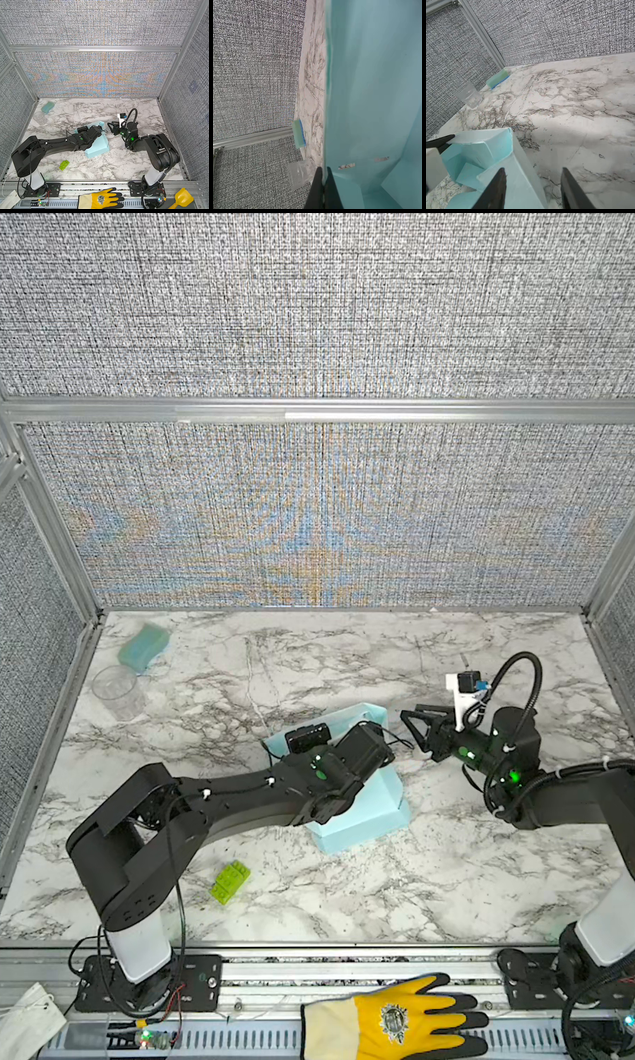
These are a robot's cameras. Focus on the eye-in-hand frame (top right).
farthest of pixel (460, 190) and the teal sponge block seen at (497, 77): The teal sponge block seen at (497, 77)
farthest of pixel (530, 57) and pixel (449, 156): Pixel (530, 57)
farthest of pixel (615, 7) and pixel (590, 126): Pixel (615, 7)
